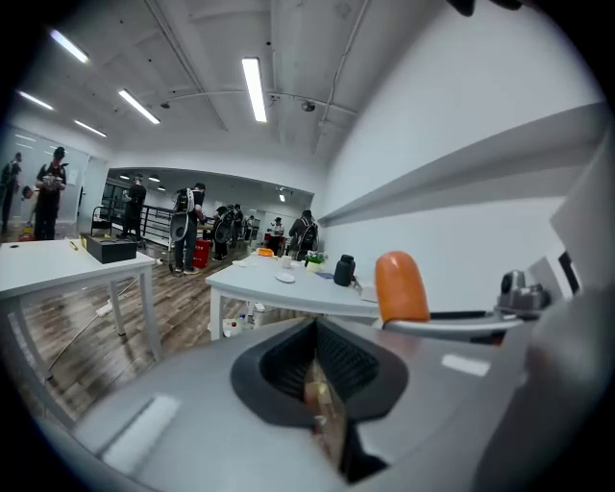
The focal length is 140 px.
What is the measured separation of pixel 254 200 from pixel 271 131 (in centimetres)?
270.5

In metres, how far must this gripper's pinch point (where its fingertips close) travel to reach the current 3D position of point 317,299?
0.605

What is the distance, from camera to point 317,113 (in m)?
2.046

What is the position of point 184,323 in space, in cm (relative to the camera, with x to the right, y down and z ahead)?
(-119.1, 74.3, 104.3)

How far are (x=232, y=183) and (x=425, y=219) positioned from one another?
19.296 feet

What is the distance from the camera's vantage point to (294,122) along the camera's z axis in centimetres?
241.3

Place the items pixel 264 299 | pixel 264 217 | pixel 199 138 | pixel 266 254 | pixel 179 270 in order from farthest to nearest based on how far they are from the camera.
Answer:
pixel 264 217 → pixel 199 138 → pixel 179 270 → pixel 266 254 → pixel 264 299

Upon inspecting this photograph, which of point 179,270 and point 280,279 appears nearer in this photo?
point 280,279

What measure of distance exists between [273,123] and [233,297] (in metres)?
3.572

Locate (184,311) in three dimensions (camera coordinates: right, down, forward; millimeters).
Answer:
(-1333, 701, 1185)

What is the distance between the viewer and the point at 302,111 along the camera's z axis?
6.793 ft

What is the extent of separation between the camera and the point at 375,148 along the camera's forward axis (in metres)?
1.073

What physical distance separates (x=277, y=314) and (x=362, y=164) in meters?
1.900

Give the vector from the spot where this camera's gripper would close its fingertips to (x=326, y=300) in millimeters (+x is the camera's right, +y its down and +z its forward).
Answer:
(77, 213, 577)

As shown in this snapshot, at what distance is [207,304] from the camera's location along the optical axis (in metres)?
1.466

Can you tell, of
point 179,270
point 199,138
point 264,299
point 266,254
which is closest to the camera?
point 264,299

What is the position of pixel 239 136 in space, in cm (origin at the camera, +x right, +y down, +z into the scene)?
(-173.3, -274.6, 292.2)

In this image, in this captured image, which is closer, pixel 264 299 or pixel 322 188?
pixel 264 299

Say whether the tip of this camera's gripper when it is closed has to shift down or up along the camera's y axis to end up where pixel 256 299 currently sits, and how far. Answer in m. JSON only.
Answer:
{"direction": "down", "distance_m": 0.194}

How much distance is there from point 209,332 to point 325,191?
10.055 feet

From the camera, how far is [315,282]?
945 millimetres

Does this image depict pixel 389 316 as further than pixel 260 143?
No

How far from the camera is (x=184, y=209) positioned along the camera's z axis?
200.9 centimetres

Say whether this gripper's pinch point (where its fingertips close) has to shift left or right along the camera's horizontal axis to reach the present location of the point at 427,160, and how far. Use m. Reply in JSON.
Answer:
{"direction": "right", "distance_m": 0.552}

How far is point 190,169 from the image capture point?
2780mm

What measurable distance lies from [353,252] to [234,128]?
4.012m

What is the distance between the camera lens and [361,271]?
1.280 m
